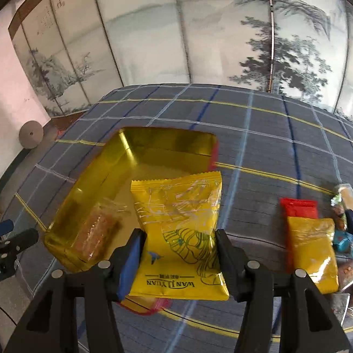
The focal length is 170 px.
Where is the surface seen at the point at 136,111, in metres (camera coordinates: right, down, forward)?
(-0.110, -0.178, 0.425)

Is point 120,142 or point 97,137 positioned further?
point 97,137

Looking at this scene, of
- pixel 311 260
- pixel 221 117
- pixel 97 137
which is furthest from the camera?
pixel 97 137

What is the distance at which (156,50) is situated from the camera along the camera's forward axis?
0.823m

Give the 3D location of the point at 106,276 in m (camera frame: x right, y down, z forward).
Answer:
(-0.034, 0.047, 0.064)

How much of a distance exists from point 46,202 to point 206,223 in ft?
1.102

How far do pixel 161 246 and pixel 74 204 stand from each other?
0.597ft

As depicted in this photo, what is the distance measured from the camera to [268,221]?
18.2 centimetres

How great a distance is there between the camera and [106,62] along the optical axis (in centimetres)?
92.6

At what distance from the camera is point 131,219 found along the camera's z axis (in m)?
0.219

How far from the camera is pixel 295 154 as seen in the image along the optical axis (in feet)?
0.811

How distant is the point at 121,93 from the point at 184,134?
0.465 metres

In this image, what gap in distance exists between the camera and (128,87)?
603 mm

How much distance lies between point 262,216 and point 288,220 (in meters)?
0.035

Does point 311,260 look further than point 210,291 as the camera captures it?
Yes

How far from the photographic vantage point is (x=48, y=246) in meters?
0.154

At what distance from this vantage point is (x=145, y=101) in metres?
0.463
